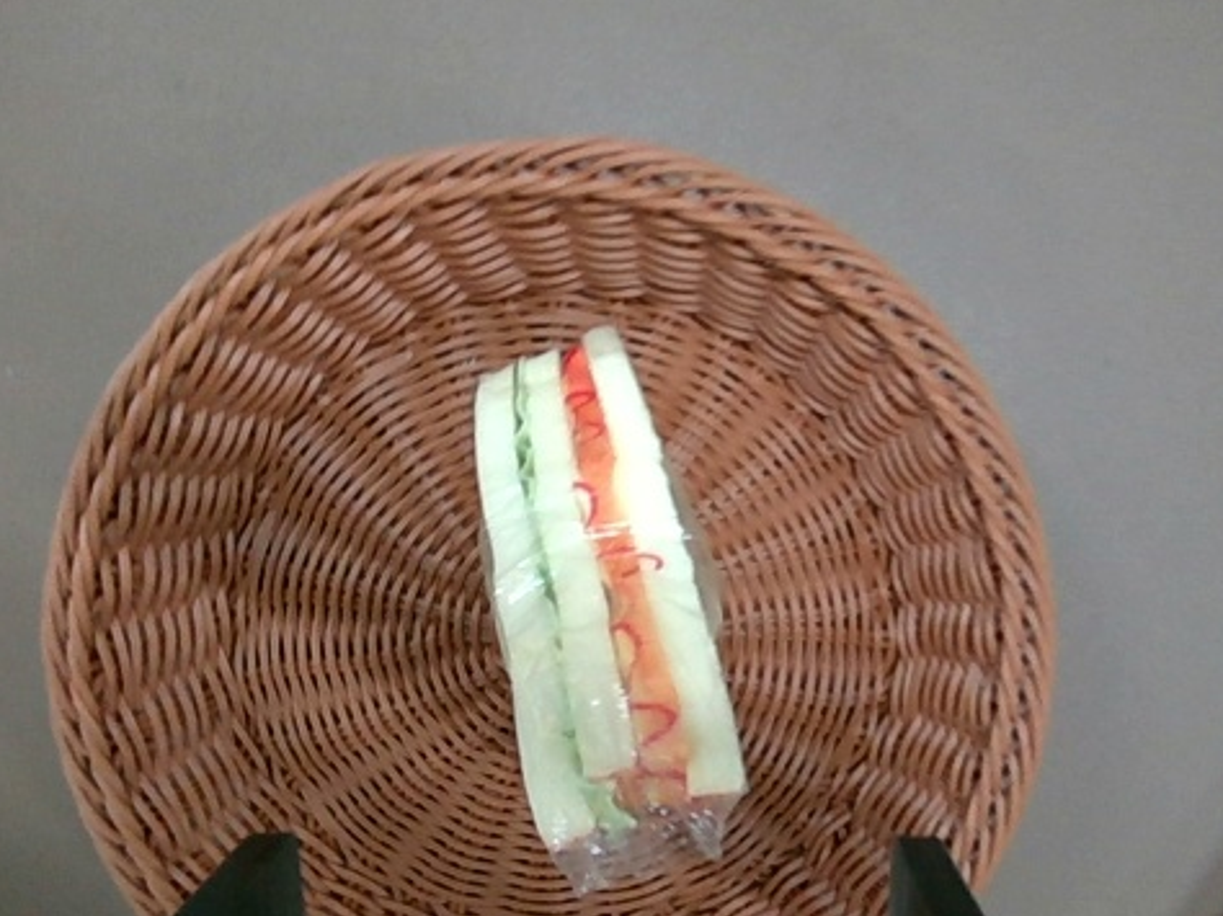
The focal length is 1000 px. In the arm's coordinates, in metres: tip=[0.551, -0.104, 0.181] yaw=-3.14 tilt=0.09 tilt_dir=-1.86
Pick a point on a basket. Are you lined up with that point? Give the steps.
Basket: pixel (272, 648)
Going straight down, the gripper lands at: (613, 756)
Gap right in the image ≈ -0.117 m
Gap up in the image ≈ 0.002 m
Image right, in the arm's axes = (cos(yaw), sin(yaw)) = (cos(-3.14), sin(-3.14)) = (-1.000, -0.002)
Image up, in the arm's axes = (-sin(yaw), cos(yaw)) = (0.002, -1.000)
Move = gap right × image right + gap up × image up = -0.117 × (-1.000, -0.002) + 0.002 × (0.002, -1.000) = (0.117, -0.002) m
Target = tip + move = (0.551, -0.104) + (0.117, -0.002) = (0.668, -0.106) m
Distance to move = √(0.117² + (-0.002)²) = 0.117 m
Lined up (within 0.02 m)? 0.117 ≥ 0.02, so no
